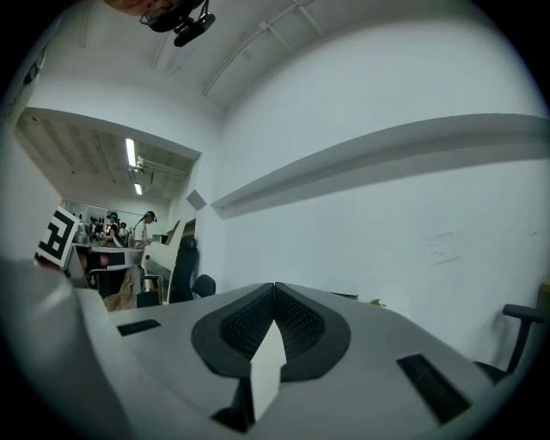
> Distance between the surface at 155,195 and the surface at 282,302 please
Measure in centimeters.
736.5
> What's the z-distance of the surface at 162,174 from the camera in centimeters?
344.7
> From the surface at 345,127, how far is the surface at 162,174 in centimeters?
514.7
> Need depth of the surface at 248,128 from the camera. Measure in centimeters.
103.7
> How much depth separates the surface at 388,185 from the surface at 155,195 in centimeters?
435.0
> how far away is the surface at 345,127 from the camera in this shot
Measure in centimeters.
45.3
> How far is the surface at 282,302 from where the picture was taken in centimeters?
9.2
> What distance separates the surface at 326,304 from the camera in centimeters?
6.8
